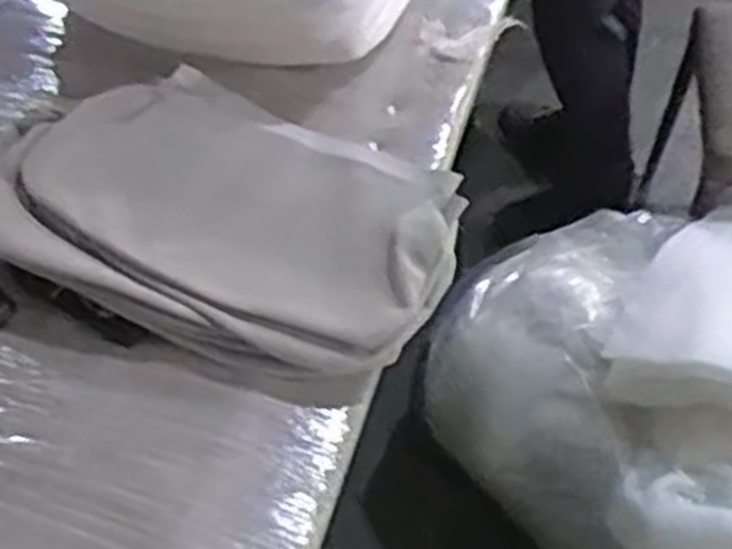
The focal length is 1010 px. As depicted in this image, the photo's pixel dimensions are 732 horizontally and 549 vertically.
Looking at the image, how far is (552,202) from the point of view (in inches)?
84.86

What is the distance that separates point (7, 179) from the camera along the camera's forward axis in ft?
3.30

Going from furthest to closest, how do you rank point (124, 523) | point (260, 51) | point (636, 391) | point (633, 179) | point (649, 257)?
point (633, 179) > point (649, 257) > point (636, 391) > point (260, 51) > point (124, 523)

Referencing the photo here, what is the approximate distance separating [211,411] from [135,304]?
0.442 feet

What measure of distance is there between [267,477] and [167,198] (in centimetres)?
31.5

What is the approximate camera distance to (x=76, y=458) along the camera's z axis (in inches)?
33.74

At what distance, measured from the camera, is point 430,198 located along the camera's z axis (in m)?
1.00

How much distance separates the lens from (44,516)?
2.684 ft

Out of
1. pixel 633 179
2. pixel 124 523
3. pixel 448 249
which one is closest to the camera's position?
pixel 124 523

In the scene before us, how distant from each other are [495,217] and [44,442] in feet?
4.80

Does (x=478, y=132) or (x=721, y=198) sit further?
(x=478, y=132)

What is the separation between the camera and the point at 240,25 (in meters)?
1.16

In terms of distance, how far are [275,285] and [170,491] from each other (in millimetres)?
231

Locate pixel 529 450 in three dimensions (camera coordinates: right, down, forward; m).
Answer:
(0.237, 0.256, 1.471)

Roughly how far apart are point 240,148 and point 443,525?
88.0cm

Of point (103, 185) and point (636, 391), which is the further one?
point (636, 391)

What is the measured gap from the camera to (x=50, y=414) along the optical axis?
35.14 inches

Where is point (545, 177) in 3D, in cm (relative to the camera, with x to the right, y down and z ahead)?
(37.9, -20.4, 214.1)

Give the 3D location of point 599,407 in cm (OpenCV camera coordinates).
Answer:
(32.6, 18.6, 141.9)

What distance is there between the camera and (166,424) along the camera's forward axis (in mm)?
882

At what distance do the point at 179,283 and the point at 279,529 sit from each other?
25.3 cm

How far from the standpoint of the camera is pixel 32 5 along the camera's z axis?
1.26 metres

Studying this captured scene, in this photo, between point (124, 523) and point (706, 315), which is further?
point (706, 315)
